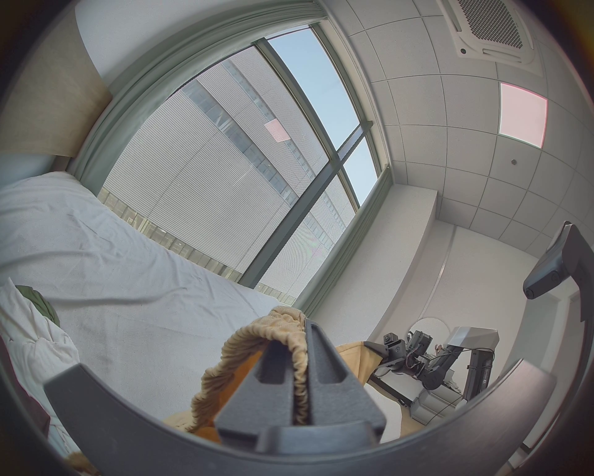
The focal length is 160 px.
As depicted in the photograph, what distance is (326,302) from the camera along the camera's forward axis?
205.7 cm

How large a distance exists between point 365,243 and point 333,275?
2.306ft

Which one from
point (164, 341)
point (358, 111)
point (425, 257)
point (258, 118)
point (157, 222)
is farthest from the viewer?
point (425, 257)

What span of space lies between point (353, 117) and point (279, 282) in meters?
2.287

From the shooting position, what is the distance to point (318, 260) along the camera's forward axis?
202.2 centimetres

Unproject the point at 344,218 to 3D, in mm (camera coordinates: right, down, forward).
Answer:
(644, -270, 2117)

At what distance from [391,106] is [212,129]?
1969mm

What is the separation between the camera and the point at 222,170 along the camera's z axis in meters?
1.080

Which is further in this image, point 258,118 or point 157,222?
point 258,118

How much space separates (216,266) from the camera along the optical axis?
1.274m

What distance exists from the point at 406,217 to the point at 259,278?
2.160 m

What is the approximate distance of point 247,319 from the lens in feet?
2.633

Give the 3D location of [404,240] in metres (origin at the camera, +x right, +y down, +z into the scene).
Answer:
(1.472, 0.020, 1.945)

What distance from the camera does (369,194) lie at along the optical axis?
217.6 cm

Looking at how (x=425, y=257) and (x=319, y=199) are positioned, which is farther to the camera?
(x=425, y=257)

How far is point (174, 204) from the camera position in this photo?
3.054 ft

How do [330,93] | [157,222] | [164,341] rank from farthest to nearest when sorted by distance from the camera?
[330,93]
[157,222]
[164,341]

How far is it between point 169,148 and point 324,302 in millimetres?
2284

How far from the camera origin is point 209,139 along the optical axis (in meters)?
0.939

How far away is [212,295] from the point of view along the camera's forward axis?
77.8 centimetres

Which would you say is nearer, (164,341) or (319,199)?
(164,341)

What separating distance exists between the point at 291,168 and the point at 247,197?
525 millimetres

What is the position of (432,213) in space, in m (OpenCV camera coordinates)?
(2.030, -0.368, 1.947)
